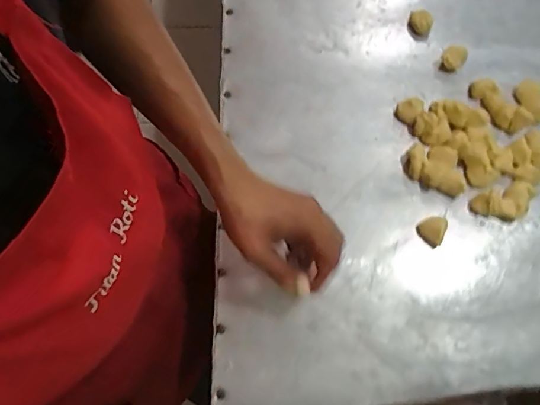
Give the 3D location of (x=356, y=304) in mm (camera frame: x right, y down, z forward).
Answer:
(106, 125, 549)

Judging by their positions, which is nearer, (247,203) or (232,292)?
(247,203)

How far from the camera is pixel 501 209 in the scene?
0.569 m

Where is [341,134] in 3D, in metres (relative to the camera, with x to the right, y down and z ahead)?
(0.100, -0.095, 0.627)

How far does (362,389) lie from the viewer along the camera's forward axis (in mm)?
510

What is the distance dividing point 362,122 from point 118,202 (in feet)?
1.287

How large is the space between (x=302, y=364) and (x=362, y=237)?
0.173 meters

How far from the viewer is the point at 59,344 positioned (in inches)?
12.60

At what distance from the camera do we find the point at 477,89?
62.5 cm

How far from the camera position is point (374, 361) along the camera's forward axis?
0.524m

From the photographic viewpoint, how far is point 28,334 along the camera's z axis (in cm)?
27.7

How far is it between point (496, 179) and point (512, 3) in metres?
0.302

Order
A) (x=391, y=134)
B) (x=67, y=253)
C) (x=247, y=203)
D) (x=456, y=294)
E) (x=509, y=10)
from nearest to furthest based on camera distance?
(x=67, y=253) → (x=247, y=203) → (x=456, y=294) → (x=391, y=134) → (x=509, y=10)

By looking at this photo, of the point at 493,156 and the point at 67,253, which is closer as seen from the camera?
the point at 67,253

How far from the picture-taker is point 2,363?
268mm

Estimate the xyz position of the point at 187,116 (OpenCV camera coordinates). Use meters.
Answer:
(-0.080, -0.084, 0.437)

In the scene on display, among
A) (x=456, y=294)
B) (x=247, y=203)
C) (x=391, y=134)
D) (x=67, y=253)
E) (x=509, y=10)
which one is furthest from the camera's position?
(x=509, y=10)

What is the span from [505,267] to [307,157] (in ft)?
0.939

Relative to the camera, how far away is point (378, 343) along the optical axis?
1.759ft

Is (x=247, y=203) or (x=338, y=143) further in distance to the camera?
(x=338, y=143)

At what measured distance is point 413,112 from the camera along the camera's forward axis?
60.4cm

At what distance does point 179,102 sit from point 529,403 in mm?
474

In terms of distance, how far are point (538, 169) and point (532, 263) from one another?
12.1 cm
